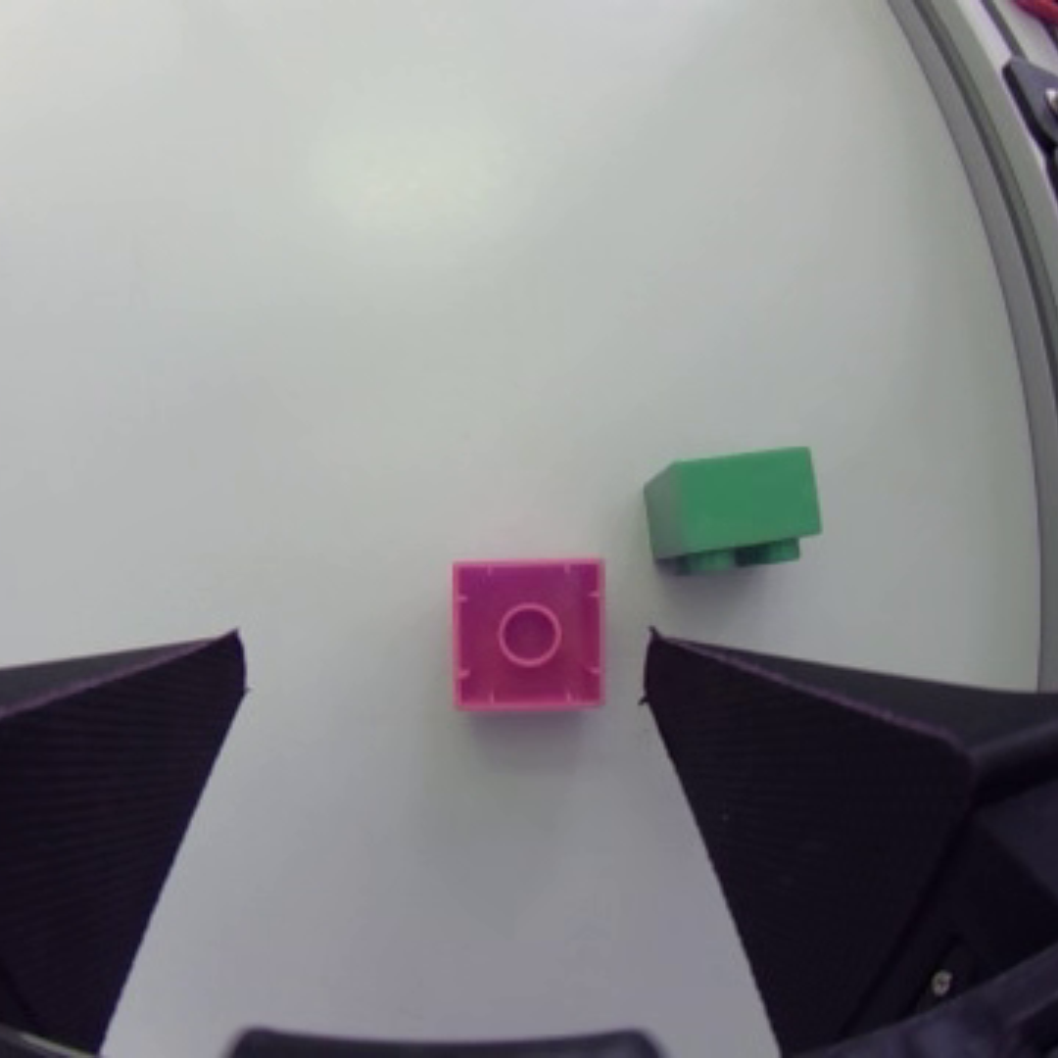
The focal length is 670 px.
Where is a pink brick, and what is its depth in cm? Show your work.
Position in the image: (524, 603)
Edge pixels: (454, 634), (603, 634)
Size in pixels = 603 - 454 = 149 px
Actual size ≈ 3.2 cm
Distance from the camera = focal length * actual size / size in pixels = 670 * 3.2 / 149 = 14.4 cm
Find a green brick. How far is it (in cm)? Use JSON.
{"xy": [736, 512], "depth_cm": 12.5}
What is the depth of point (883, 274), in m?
0.16
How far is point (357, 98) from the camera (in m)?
0.19
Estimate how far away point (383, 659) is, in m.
0.16
